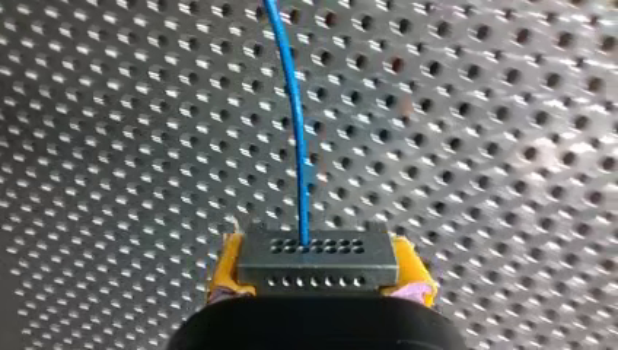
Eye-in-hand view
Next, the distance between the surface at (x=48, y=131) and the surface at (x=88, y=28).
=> 8.0 centimetres
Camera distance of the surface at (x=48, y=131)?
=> 30.2 centimetres
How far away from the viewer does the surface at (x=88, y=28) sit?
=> 26.9 centimetres
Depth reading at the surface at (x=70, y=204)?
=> 32.0 centimetres
